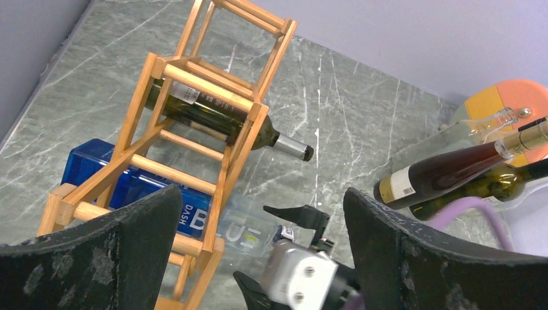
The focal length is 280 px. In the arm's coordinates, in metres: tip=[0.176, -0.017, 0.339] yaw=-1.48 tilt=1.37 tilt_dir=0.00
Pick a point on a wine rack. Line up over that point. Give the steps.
Wine rack: at (196, 254)
Spot straight below the gripper: (215, 230)
Error right in the image ≈ -0.014 m
Error up in the image ≈ -0.023 m
Image right, in the arm's axes = (cos(yaw), sin(yaw)) = (cos(-1.48), sin(-1.48)) = (0.091, -0.996)
Image up, in the arm's axes = (-sin(yaw), cos(yaw)) = (0.996, 0.091)
Move = error right · image right + error up · image up = -0.014 · (0.091, -0.996) + (-0.023) · (0.996, 0.091) = (-0.024, 0.012) m
Target = tip + move = (0.176, -0.017) + (-0.024, 0.012) = (0.152, -0.005) m
Distance to move = √((-0.024)² + 0.012²) = 0.027 m
Already lined up (within 0.02 m)? 0.027 ≥ 0.02, so no
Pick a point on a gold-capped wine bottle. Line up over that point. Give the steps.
Gold-capped wine bottle: at (442, 172)
Spot straight below the gripper: (215, 230)
Error right in the image ≈ 0.391 m
Error up in the image ≈ 0.140 m
Image right, in the arm's axes = (cos(yaw), sin(yaw)) = (cos(-1.48), sin(-1.48)) = (0.091, -0.996)
Image up, in the arm's axes = (-sin(yaw), cos(yaw)) = (0.996, 0.091)
Move = error right · image right + error up · image up = 0.391 · (0.091, -0.996) + 0.140 · (0.996, 0.091) = (0.175, -0.377) m
Target = tip + move = (0.176, -0.017) + (0.175, -0.377) = (0.351, -0.394) m
Distance to move = √(0.175² + (-0.377)²) = 0.416 m
Already lined up (within 0.02 m)? 0.416 ≥ 0.02, so no
